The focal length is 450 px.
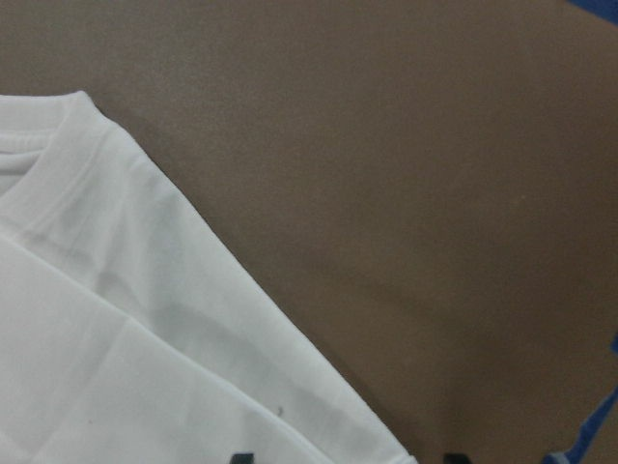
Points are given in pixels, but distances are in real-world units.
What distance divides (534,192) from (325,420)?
0.115 metres

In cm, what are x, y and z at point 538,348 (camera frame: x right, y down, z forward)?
(8.1, 4.2, 15.8)

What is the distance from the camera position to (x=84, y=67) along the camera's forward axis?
208 mm

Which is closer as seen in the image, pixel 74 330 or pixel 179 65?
pixel 74 330

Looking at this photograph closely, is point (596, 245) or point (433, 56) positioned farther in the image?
point (433, 56)

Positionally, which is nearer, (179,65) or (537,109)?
(537,109)

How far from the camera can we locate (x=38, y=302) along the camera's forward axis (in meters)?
0.182

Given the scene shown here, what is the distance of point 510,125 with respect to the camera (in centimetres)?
17.7

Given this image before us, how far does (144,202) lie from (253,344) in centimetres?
7.4

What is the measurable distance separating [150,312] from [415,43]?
156 mm

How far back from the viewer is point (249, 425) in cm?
16.0

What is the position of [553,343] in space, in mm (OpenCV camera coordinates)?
(86, 40, 158)

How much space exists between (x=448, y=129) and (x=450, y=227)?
41 millimetres

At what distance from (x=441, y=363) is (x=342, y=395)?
38mm

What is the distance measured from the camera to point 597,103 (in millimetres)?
174

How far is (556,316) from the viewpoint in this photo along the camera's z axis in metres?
0.160

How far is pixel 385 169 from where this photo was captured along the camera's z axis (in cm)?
17.9

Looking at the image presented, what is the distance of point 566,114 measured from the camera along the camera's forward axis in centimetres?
17.5

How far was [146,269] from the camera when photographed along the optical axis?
0.179 m

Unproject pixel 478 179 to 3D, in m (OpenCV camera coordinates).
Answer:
(0.066, -0.020, 0.174)

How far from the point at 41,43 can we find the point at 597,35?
0.249 m
